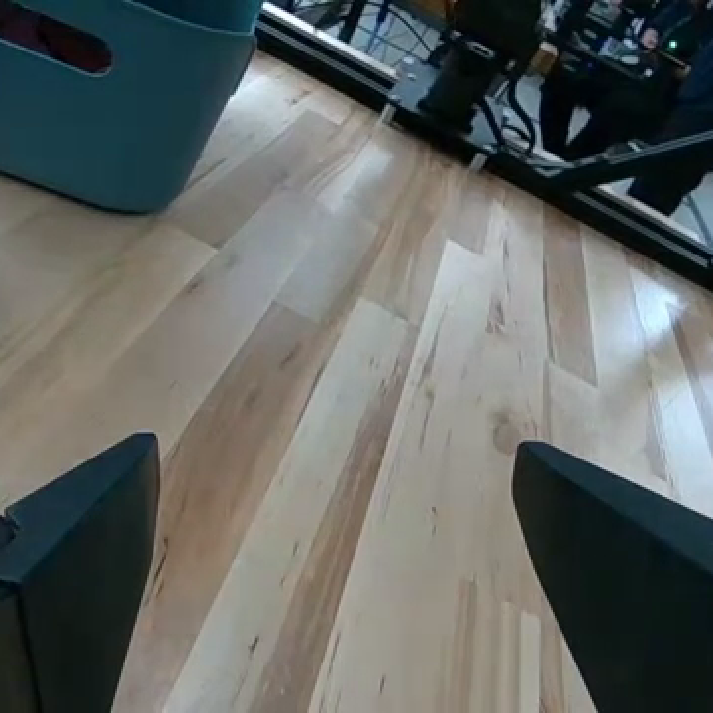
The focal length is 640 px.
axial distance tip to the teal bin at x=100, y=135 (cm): 26
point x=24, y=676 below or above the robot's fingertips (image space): below
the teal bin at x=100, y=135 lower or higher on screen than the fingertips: higher
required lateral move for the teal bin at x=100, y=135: left
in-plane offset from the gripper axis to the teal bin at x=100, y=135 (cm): left by 12 and up by 5
